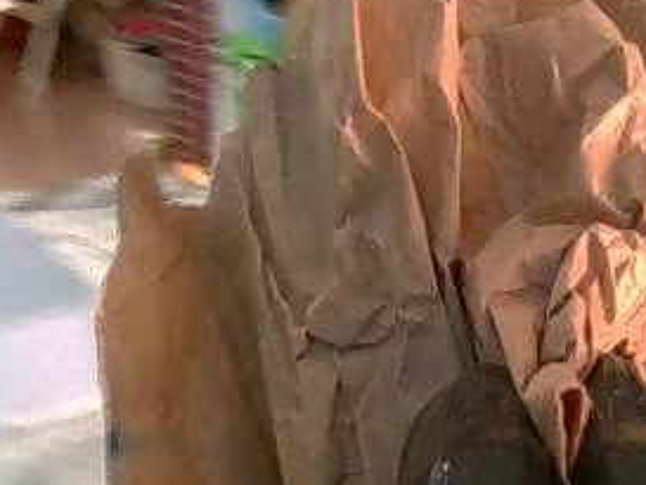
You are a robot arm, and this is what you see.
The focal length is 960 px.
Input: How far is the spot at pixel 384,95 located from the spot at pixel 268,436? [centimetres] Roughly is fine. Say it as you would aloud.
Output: Five centimetres.
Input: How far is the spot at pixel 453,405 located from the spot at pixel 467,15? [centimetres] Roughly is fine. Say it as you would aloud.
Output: Six centimetres.
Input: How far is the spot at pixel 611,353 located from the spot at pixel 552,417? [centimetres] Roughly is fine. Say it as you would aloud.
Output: Two centimetres.
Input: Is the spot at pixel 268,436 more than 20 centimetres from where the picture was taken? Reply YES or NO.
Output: NO.
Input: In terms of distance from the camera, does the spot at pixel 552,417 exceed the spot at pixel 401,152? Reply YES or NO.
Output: NO.
